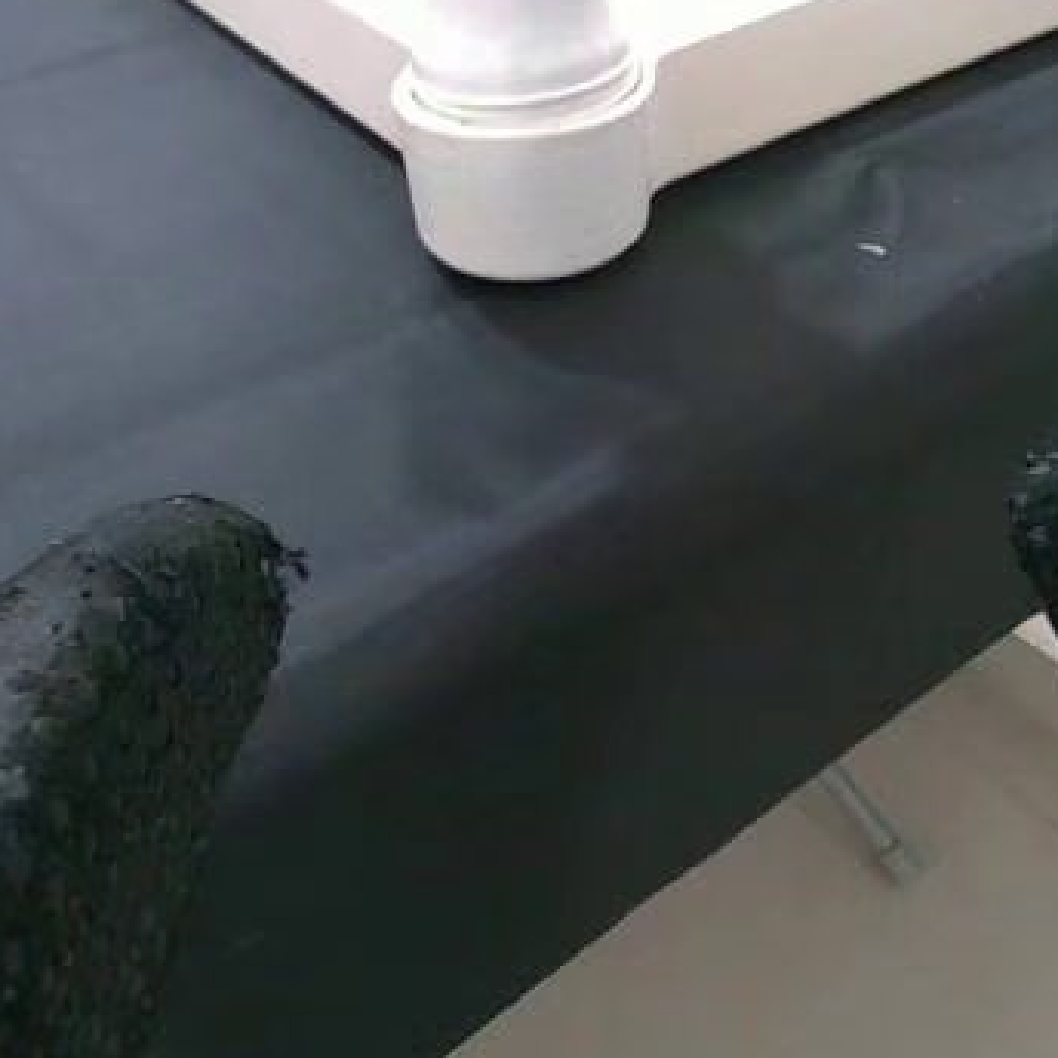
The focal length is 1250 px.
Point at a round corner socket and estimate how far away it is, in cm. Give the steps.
Location: (521, 195)
Edges: (406, 177), (649, 170)
Size in pixels = √((649 − 406)² + (177 − 170)²) = 243 px
Real size ≈ 5.1 cm
Depth = focal length × real size ÷ size in pixels = 1250 × 5.1 ÷ 243 = 26.2 cm
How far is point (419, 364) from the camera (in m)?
0.24
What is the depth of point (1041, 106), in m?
0.32
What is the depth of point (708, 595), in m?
0.22
